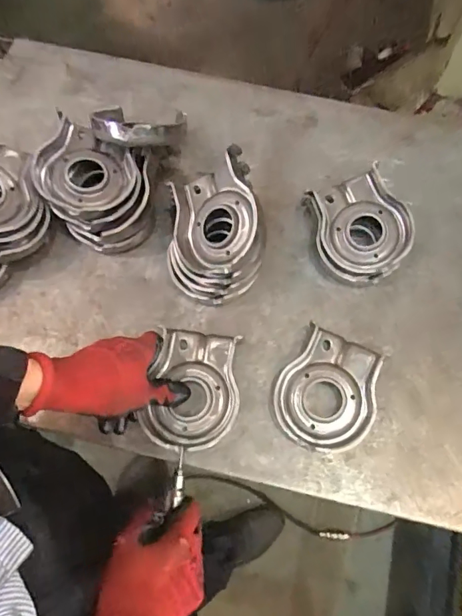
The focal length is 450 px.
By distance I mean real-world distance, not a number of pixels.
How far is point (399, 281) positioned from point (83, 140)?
0.400m

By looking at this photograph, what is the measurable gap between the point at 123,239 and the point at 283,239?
0.187 metres

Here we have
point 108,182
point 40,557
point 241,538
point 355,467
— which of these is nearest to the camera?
point 40,557

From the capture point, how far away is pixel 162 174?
1.849 ft

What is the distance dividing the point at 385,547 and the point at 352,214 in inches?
36.53

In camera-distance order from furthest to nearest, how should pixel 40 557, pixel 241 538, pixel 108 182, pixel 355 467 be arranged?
pixel 241 538, pixel 108 182, pixel 355 467, pixel 40 557

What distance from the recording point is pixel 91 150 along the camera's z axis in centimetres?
52.6

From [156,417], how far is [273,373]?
13.3 cm

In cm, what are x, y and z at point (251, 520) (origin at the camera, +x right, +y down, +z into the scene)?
(5.1, 50.4, 105.4)

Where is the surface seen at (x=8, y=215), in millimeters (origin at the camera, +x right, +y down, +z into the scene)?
(-242, -101, 509)

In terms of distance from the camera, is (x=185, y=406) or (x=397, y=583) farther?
(x=397, y=583)

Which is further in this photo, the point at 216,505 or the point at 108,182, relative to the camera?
the point at 216,505

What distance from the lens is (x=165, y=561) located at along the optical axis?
390 millimetres

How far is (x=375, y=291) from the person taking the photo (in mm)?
511

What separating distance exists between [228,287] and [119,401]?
0.163 metres

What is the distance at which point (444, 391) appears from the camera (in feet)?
1.537

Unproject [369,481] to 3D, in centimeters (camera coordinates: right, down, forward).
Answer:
(14.2, 17.7, 44.7)

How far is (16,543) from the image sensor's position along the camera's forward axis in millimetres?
313

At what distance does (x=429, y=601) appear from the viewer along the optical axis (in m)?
0.977

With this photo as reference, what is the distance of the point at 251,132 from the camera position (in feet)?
1.906

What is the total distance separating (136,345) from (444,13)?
147.1 cm

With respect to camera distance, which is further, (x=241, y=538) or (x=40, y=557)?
(x=241, y=538)

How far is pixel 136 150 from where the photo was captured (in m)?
0.536
